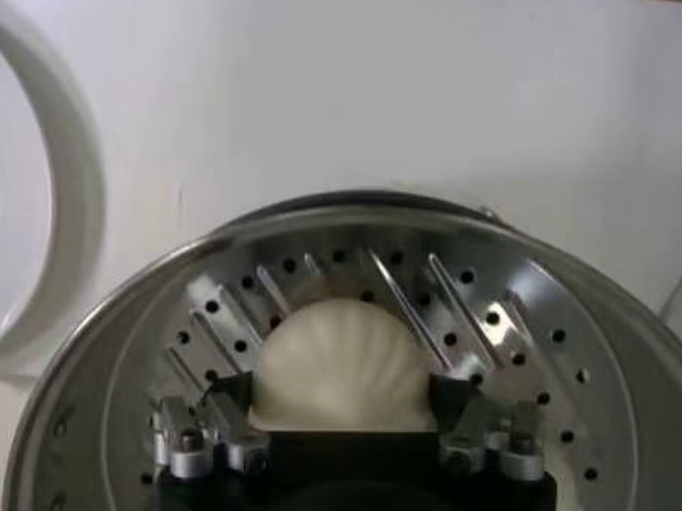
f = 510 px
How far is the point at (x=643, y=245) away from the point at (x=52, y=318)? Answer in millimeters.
473 mm
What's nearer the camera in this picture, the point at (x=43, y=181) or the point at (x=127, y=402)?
The point at (x=127, y=402)
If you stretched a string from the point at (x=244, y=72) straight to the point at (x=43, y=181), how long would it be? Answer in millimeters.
172 mm
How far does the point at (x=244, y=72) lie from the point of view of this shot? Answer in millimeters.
374 mm
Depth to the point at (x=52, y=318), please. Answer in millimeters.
406 mm
